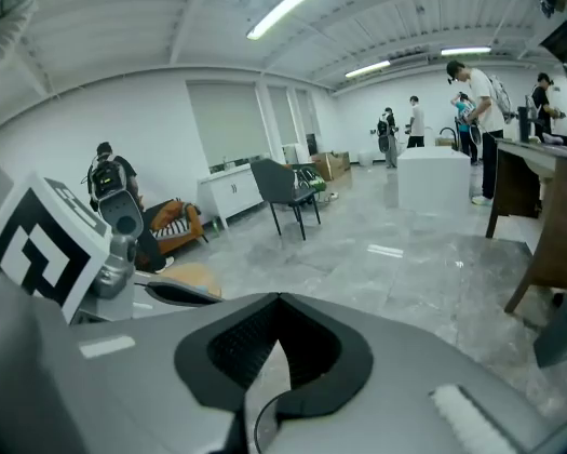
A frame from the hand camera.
Along the viewing direction, how far away is the spot at <332, 103>? Reply in plain English. -> Close to 4.46 meters.
Answer this for the image: the spot at <273, 270> closer to the camera than the spot at <355, 77>? Write 1 for yes and 0 for no. -> 1
How far off is the spot at <306, 194> from the spot at <158, 147>? Reply in plain English. -> Close to 2.23 meters.
Is the spot at <158, 147> less than 1 meter out from the lens? Write 1 for yes and 0 for no. -> 0
Which sits further from the lens, the spot at <306, 194> or the spot at <361, 120>? Reply in plain English. -> That's the spot at <361, 120>.
What distance separates the spot at <186, 223> from the camera? Reply in plain English. -> It's 1.78 meters away.
